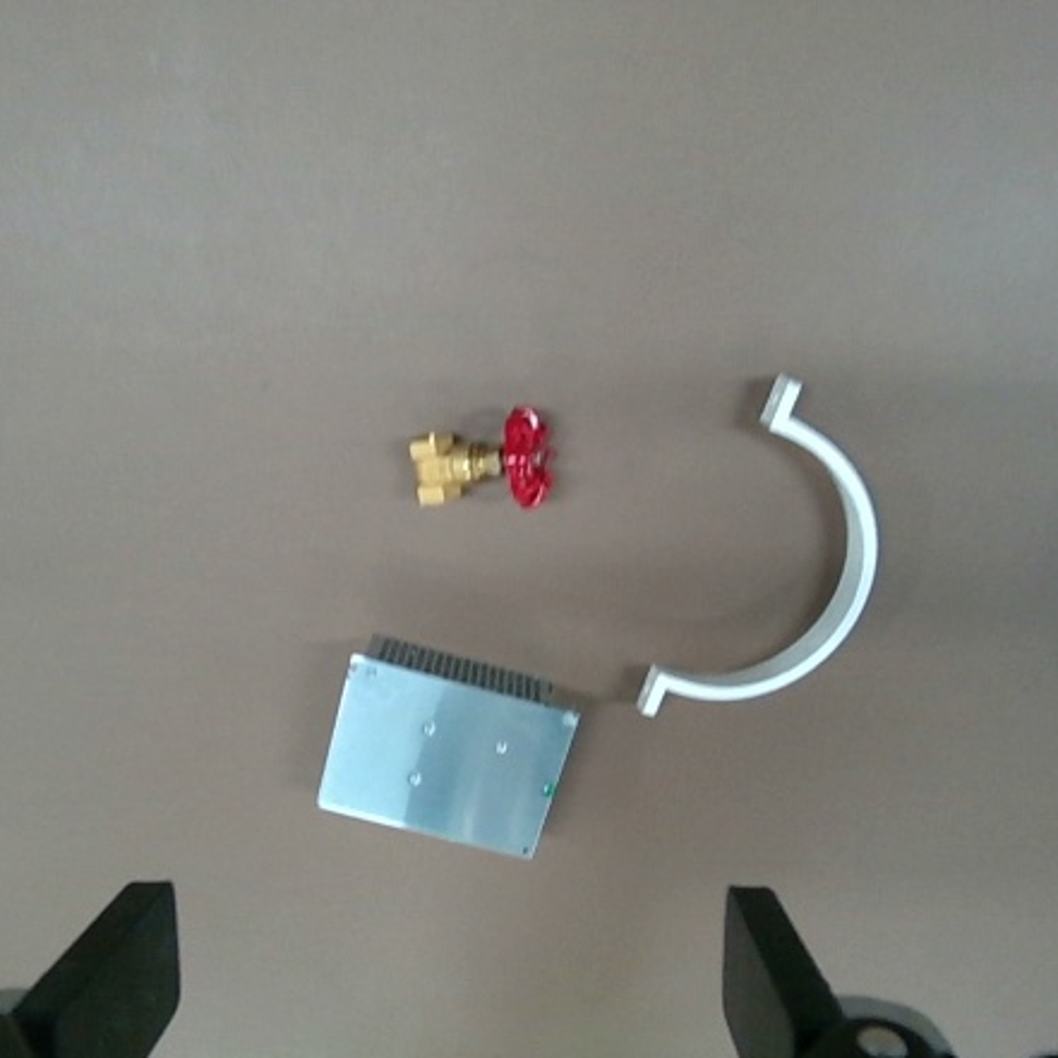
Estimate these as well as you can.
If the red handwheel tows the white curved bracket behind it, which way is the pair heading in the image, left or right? Left.
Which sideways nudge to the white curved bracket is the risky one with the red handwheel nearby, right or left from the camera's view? Left.
